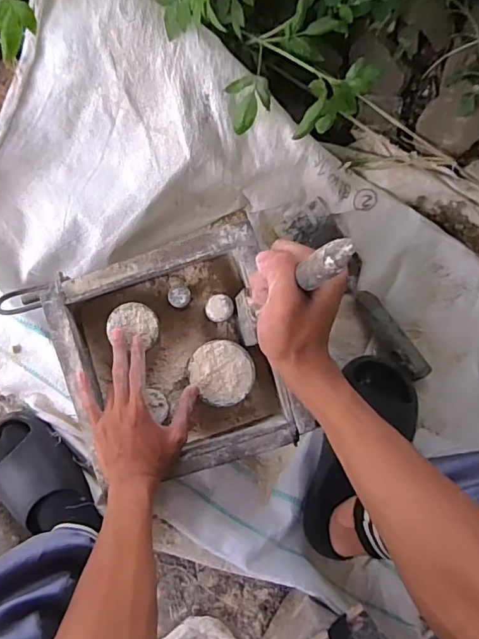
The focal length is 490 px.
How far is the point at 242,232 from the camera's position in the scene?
0.538m

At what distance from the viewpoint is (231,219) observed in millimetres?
675

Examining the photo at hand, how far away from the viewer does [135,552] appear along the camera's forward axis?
38.3 cm

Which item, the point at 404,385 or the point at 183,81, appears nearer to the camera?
the point at 183,81

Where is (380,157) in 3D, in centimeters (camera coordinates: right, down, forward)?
(17.7, -21.3, 69.2)

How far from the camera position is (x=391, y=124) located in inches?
26.96

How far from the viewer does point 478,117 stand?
66.2cm

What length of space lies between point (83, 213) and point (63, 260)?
68mm

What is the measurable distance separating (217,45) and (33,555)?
0.546 metres

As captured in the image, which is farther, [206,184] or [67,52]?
[206,184]

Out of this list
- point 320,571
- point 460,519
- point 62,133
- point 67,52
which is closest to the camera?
point 460,519

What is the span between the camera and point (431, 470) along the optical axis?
1.148 ft

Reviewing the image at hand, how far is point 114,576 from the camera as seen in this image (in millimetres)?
344

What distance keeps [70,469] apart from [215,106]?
0.475 m

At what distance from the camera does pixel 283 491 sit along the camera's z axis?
0.641 meters

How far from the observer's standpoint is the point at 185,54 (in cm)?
53.4

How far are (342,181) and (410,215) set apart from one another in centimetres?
9.8

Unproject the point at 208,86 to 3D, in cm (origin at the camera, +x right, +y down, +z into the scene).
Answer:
(-4.0, -25.9, 55.6)

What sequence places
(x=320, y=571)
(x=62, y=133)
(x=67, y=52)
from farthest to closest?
(x=320, y=571)
(x=62, y=133)
(x=67, y=52)

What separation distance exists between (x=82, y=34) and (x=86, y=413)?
405mm

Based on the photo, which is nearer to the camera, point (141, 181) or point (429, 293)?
point (141, 181)

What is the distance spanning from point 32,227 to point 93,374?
212mm

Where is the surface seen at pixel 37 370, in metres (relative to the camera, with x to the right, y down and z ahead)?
(-0.273, 0.068, 0.618)
